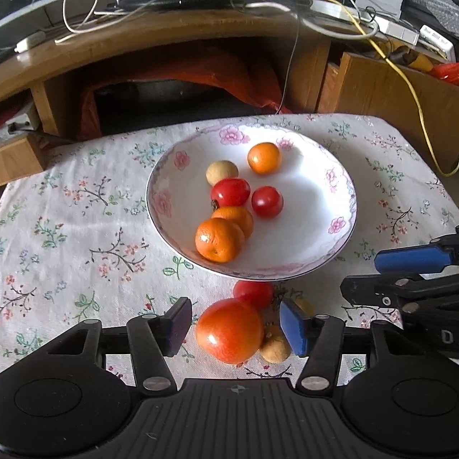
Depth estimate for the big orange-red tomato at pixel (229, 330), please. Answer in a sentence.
In camera coordinates, the big orange-red tomato at pixel (229, 330) has a depth of 14.9 centimeters.
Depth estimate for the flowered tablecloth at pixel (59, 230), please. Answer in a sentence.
In camera coordinates, the flowered tablecloth at pixel (59, 230) has a depth of 22.1 centimeters.
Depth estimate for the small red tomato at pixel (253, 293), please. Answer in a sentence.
In camera coordinates, the small red tomato at pixel (253, 293) has a depth of 18.3 centimeters.
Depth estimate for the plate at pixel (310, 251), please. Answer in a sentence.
In camera coordinates, the plate at pixel (310, 251) has a depth of 20.5 centimeters.
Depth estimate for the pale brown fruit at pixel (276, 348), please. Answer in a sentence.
In camera coordinates, the pale brown fruit at pixel (276, 348) has a depth of 16.2 centimeters.
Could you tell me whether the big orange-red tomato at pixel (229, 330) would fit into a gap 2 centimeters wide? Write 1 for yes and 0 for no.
0
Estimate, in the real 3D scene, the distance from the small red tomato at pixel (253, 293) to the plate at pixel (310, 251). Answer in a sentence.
The distance from the small red tomato at pixel (253, 293) to the plate at pixel (310, 251) is 5.8 centimeters.
